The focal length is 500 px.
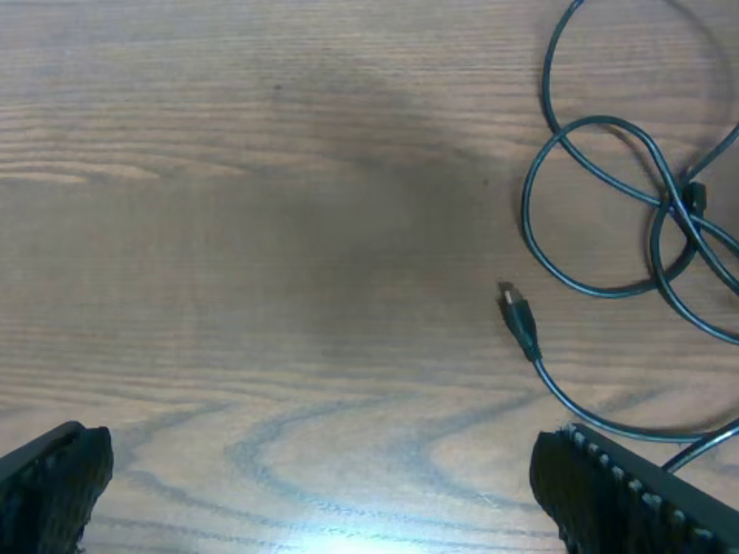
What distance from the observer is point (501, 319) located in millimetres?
367

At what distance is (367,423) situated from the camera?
13.50 inches

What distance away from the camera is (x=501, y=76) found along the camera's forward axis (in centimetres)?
43.0

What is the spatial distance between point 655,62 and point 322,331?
14.07 inches

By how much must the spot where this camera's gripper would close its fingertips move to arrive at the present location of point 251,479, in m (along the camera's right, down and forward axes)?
(-0.070, 0.103, 0.235)

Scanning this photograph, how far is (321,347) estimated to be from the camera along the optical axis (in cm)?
35.7

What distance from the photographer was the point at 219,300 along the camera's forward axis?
0.36 metres

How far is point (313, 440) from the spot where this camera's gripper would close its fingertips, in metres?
0.26

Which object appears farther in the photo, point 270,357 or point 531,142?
point 531,142

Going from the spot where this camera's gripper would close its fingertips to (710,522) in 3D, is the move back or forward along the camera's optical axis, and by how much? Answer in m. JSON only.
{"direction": "back", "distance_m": 0.028}

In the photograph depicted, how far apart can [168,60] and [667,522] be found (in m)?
0.48

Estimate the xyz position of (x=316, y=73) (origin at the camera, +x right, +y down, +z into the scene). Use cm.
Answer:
(-4.7, -17.5, 42.8)

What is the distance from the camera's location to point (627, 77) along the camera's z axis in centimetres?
43.2

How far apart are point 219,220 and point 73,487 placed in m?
0.31

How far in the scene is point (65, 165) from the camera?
39.6 cm

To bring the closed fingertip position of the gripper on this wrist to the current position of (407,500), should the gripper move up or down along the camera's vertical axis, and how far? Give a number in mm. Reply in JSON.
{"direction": "down", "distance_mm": 113}

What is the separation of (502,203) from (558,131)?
0.08m

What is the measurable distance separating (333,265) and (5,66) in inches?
14.13

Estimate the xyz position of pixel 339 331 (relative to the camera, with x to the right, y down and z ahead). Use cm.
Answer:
(-2.3, 3.9, 36.1)

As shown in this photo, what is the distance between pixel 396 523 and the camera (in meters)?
0.33

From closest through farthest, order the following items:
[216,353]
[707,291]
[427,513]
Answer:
[427,513]
[216,353]
[707,291]

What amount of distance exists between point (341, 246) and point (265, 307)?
0.238ft

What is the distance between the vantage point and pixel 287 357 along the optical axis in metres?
0.35

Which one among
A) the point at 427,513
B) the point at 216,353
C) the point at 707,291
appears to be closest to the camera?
the point at 427,513

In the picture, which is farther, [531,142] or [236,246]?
[531,142]

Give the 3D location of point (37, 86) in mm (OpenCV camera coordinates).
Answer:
(-296, -170, 419)

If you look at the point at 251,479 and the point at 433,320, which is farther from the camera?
the point at 433,320
